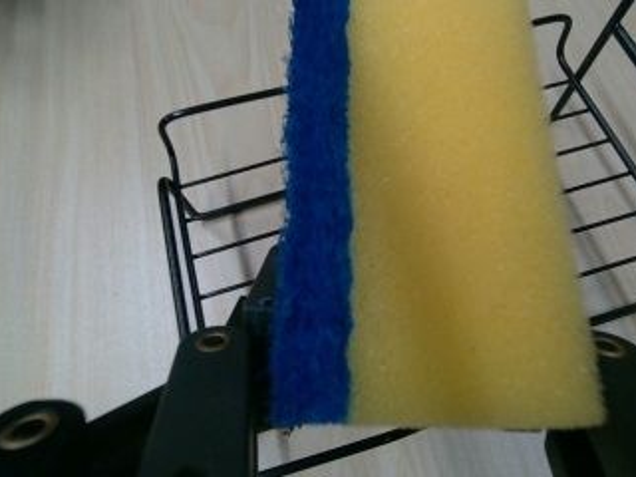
I need the depth offset of the spot at column 585, row 283 relative to the spot at column 78, row 420, please.
A) 40.3 cm
B) 23.0 cm
C) 13.1 cm
C
Compute the depth of the spot at column 549, row 90 in camera coordinates.
A) 23.9 cm
B) 34.0 cm
A
Estimate depth: the spot at column 189, row 28.
A) 40.0 cm
B) 56.4 cm
C) 79.3 cm
D) 28.5 cm
D
In this picture, how far from the camera is the spot at column 201, row 193?
A) 12.3 cm
B) 6.4 cm
C) 23.5 cm
D) 3.4 cm
C
Estimate how far from the lens the spot at column 78, row 293 is.
A) 22.1 cm
B) 13.7 cm
C) 8.5 cm
D) 5.3 cm
A
How distant is the spot at column 201, row 193 from the spot at column 78, row 420?
A) 11.9 cm
B) 5.3 cm
C) 17.9 cm
D) 8.0 cm
C
Depth to the spot at column 195, row 150, please.
A) 12.3 cm
B) 49.7 cm
C) 6.1 cm
D) 24.7 cm
D
